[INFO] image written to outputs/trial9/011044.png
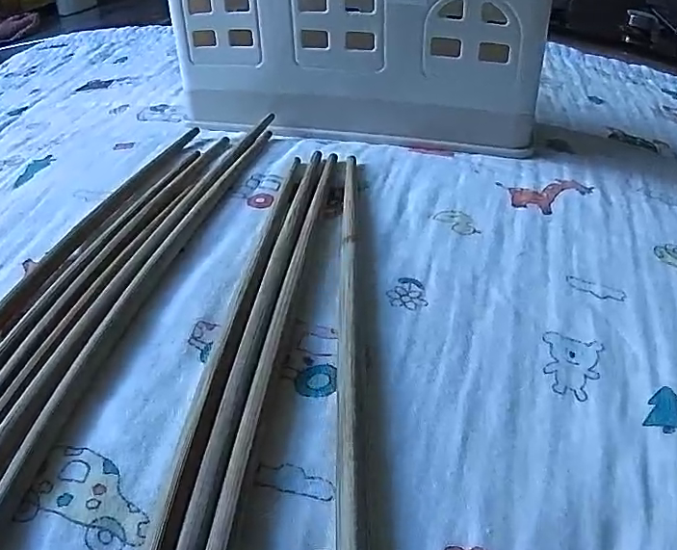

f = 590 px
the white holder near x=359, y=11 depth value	10.2 in
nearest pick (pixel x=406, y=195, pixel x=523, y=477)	pixel x=523, y=477
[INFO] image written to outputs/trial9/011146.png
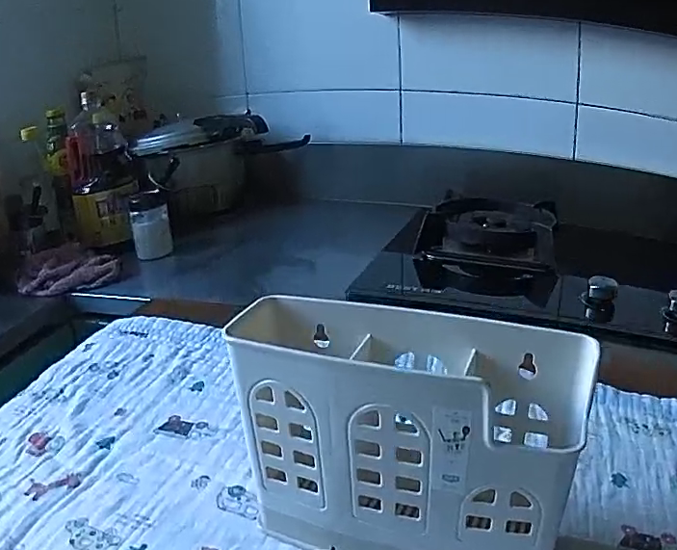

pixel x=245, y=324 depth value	13.4 in
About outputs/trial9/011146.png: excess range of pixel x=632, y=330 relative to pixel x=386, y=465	13.9 in
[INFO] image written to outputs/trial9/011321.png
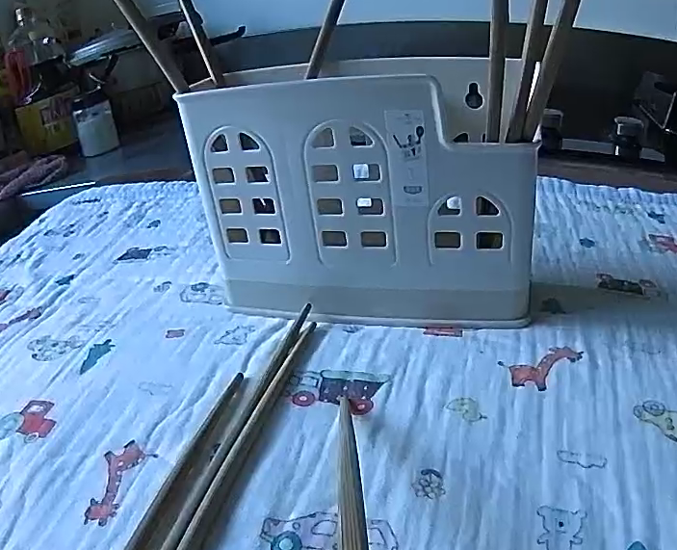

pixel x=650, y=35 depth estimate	37.6 in
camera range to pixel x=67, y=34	46.4 in
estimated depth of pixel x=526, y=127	10.9 in
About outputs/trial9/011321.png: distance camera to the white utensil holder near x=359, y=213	12.5 in
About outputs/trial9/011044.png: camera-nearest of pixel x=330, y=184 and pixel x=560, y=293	pixel x=560, y=293
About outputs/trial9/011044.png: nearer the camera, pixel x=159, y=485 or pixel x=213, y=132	pixel x=159, y=485
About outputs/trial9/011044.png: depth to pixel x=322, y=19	10.5 in
